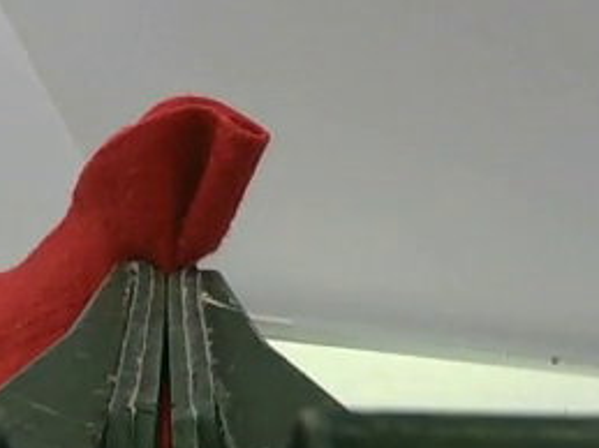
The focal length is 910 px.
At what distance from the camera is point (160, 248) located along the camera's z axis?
0.143 metres

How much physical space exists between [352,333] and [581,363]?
9.74 inches

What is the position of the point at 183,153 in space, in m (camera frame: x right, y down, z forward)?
(-0.018, -0.011, 0.138)

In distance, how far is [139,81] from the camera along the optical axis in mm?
995

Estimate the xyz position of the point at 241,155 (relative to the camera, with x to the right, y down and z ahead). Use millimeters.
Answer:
(-8, -10, 132)

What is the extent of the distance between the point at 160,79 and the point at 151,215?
855mm

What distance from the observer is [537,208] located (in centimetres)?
85.3

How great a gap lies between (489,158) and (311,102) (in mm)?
177

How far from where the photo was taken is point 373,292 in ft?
3.413

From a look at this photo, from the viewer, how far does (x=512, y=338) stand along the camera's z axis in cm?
98.0

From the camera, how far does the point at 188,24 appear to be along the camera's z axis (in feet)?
2.952

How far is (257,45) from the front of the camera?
0.876 meters

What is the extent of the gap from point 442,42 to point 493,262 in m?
0.246

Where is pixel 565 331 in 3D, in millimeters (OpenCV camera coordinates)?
(253, 101, 938)

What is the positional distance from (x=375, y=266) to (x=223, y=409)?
0.931 m

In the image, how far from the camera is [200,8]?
87.8 cm

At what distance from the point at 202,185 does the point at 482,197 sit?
2.498 feet

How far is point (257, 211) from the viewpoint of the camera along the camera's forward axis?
1045 millimetres
